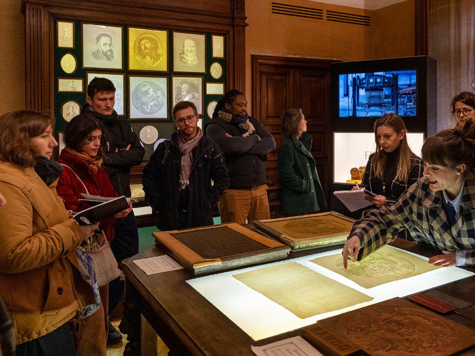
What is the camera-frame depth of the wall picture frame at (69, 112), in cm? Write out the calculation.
Edges: (69, 100), (68, 121)
True span across the line of sight ~ 21.5 cm
Span in the image = sqrt((69 - 68)**2 + (121 - 100)**2) = 21 px
Focal length ~ 490 px
Depth = focal length * true span / span in the image = 490 * 21.5 / 21 = 501.7 cm
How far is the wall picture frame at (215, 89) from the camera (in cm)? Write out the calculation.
Edges: (205, 89), (224, 89)
True span across the line of sight ~ 21.5 cm
Span in the image = 224 - 205 = 19 px
Depth = focal length * true span / span in the image = 490 * 21.5 / 19 = 554.5 cm
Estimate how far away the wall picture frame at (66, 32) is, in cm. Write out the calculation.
Edges: (65, 21), (65, 47)
True span across the line of sight ~ 25.9 cm
Span in the image = 47 - 21 = 26 px
Depth = focal length * true span / span in the image = 490 * 25.9 / 26 = 488.1 cm
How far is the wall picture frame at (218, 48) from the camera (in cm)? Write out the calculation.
Edges: (218, 35), (218, 58)
True span across the line of sight ~ 26.6 cm
Span in the image = 58 - 35 = 23 px
Depth = focal length * true span / span in the image = 490 * 26.6 / 23 = 566.7 cm
